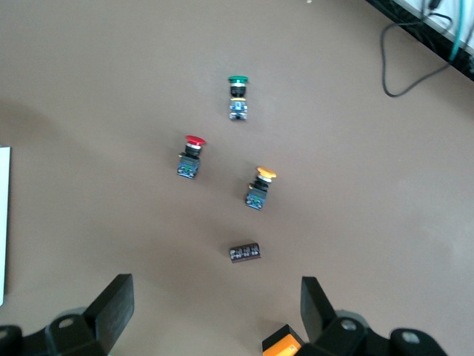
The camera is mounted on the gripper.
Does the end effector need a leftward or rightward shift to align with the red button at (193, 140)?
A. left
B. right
A
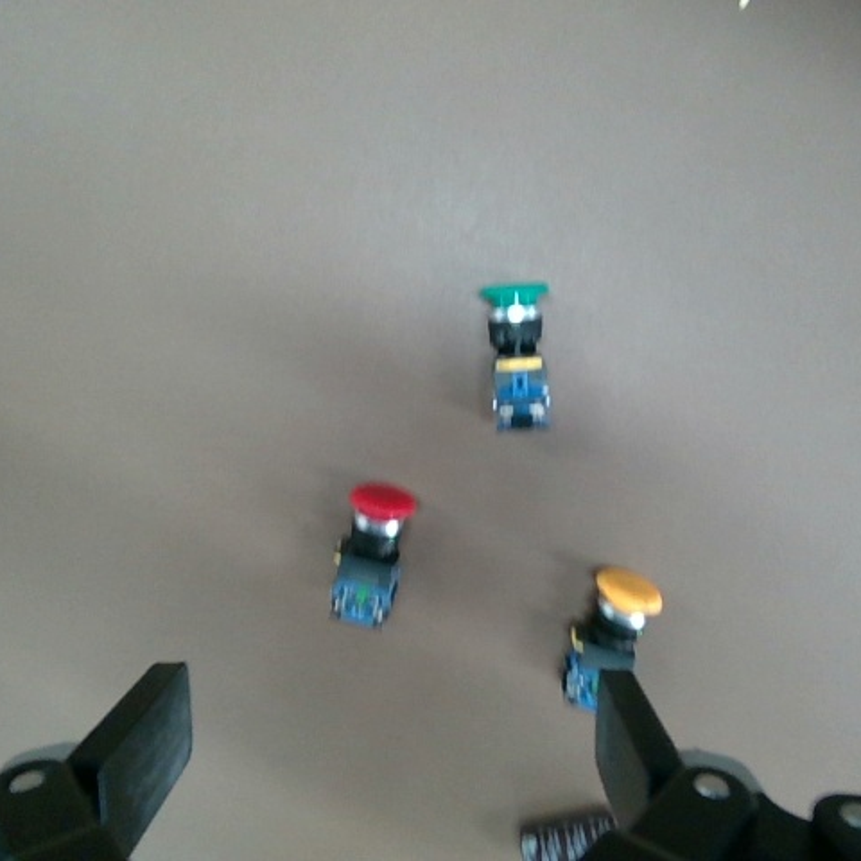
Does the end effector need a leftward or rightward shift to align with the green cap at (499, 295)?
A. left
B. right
B
